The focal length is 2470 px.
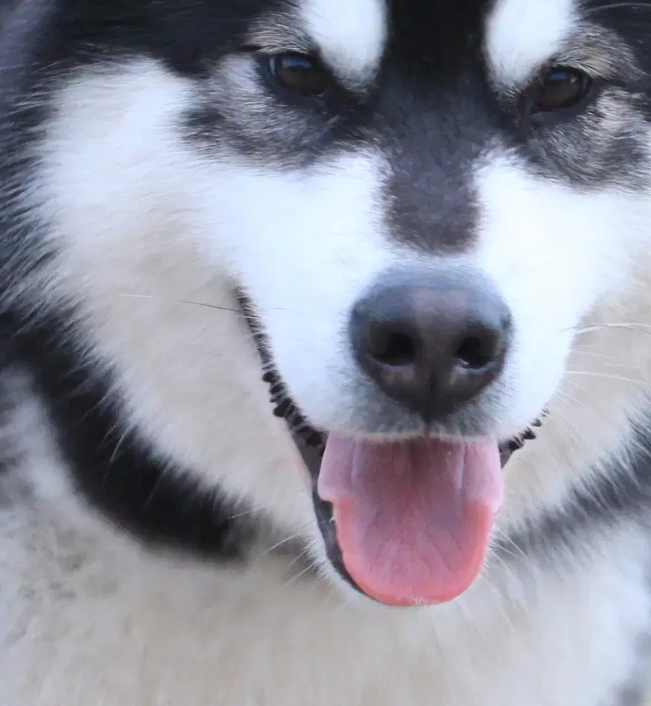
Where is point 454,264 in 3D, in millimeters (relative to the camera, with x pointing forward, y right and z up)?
(2303, 120, 82)

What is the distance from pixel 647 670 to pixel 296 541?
57 cm

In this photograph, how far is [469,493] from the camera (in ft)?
8.27

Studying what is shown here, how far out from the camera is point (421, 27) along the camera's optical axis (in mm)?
2462

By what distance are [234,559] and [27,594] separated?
0.74 feet

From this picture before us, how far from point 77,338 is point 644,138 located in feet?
2.07

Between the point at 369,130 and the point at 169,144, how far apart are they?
0.66 ft

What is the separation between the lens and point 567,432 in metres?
2.63

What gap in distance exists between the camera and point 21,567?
2.69m

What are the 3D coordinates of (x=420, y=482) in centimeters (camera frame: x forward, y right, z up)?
(251, 10, -13)

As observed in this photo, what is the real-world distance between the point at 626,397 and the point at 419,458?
0.27 m

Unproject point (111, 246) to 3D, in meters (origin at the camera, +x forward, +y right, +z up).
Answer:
(2.50, -0.22, 0.11)

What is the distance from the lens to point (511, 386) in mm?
2345

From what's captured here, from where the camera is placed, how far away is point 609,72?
2.53m

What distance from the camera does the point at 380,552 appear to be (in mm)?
2478

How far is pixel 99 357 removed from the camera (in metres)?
2.60

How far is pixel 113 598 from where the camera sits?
2692 millimetres

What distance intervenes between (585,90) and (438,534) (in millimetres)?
479
